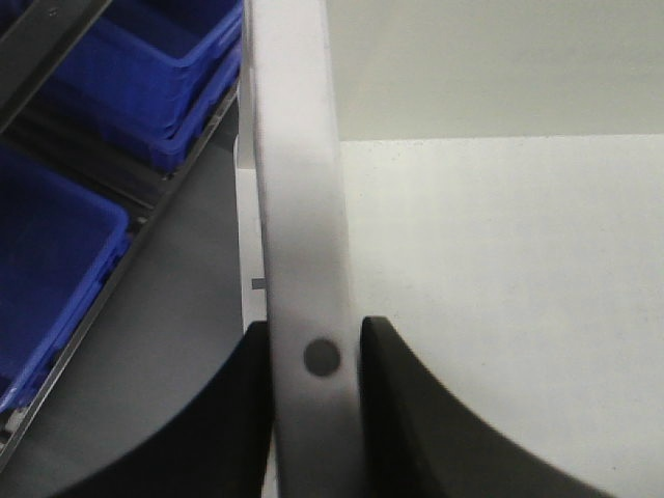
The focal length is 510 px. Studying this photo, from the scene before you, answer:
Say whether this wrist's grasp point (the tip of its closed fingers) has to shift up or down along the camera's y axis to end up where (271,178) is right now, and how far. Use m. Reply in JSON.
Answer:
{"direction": "up", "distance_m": 0.040}

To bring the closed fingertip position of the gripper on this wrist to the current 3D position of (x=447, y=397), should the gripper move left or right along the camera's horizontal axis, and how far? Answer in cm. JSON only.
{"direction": "right", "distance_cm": 2.1}

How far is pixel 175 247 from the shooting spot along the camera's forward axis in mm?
1120

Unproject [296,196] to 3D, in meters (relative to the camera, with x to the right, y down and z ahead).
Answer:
(-0.005, -0.006, 0.100)

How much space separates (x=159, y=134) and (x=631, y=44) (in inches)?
28.78

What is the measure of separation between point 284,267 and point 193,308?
1067 mm

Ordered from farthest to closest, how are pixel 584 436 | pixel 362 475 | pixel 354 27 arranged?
pixel 584 436 → pixel 354 27 → pixel 362 475

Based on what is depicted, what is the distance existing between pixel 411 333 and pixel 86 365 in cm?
91.5

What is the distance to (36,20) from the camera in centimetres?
43.3

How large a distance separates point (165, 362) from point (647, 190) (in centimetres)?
95.3

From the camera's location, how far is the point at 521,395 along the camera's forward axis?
31.5cm

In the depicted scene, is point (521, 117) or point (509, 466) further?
point (521, 117)

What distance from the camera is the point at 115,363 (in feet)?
3.32

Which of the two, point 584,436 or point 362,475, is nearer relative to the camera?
point 362,475

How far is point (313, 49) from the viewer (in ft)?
0.36

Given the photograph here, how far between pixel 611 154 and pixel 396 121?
0.16m

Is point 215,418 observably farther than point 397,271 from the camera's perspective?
No

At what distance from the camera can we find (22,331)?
0.96 meters

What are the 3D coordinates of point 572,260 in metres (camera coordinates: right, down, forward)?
(0.166, 0.022, 0.340)

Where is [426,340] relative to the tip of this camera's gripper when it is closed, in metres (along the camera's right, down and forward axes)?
(0.066, 0.040, 0.199)

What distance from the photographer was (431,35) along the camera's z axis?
0.841 ft

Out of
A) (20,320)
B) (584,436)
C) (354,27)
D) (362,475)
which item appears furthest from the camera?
(20,320)

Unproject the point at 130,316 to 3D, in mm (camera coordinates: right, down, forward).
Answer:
(-394, 186, 1073)

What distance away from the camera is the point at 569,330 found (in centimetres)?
32.8

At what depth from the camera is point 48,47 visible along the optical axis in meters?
0.43

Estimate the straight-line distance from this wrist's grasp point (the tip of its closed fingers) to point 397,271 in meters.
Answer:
0.21
